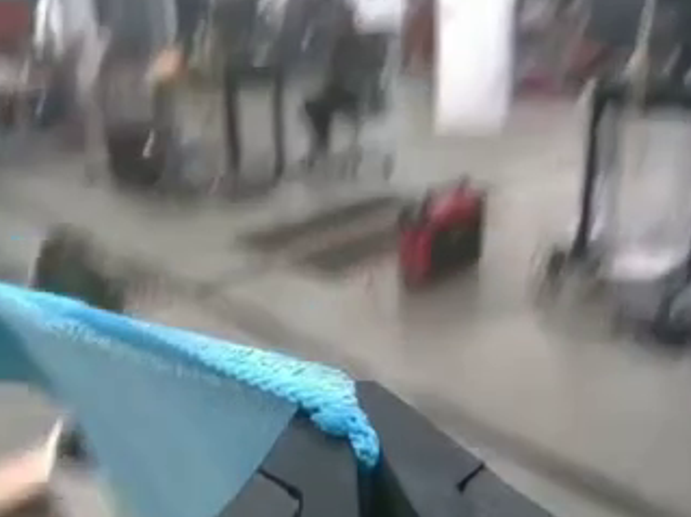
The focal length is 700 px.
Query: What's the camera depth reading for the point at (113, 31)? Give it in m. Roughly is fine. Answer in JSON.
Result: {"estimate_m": 4.9}
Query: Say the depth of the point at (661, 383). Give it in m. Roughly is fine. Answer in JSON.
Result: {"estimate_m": 2.7}
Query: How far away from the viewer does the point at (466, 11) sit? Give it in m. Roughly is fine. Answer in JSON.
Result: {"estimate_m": 5.0}
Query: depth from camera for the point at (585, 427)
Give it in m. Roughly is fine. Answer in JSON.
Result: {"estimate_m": 2.5}
